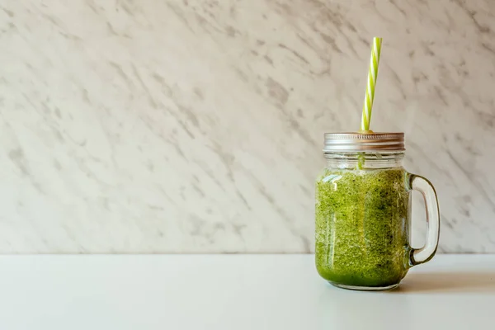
Prompt: i need the depth for the striped straw at pixel 371,83
Give it in m. Answer in a sentence.
Response: The camera sees the striped straw at pixel 371,83 at a depth of 0.676 m.

Prompt: Please determine how far apart point 13,208 and the metal lid at pixel 363,142 are. Give it in m. Answer in a sentence.
Response: Measured in 3D, the distance from point 13,208 to the metal lid at pixel 363,142 is 0.391 m.

Prompt: Report the depth value at the metal lid at pixel 363,142. Give it in m. Answer in a sentence.
Response: Relative to the camera, the metal lid at pixel 363,142 sits at a depth of 0.660 m.

Prompt: How far away does the glass mason jar at pixel 370,213 sit from the point where this was shot (m)? Answer in a sentence.
Response: By my estimate, the glass mason jar at pixel 370,213 is 0.661 m from the camera.

Prompt: What's the distance to the jar handle at pixel 430,220 from the camera position (m)? Answer in a sentence.
Response: The estimated depth of the jar handle at pixel 430,220 from the camera is 0.702 m.

Prompt: Looking at this photo, what's the depth of point 13,208 (m)? Answer in a sentence.
Response: In camera coordinates, point 13,208 has a depth of 0.825 m.

Prompt: the depth at point 96,216 (m)? Answer in a sentence.
Response: The distance between the lens and point 96,216 is 0.823 m.

Prompt: Is point 330,242 more remote from the camera than point 344,46?
Response: no

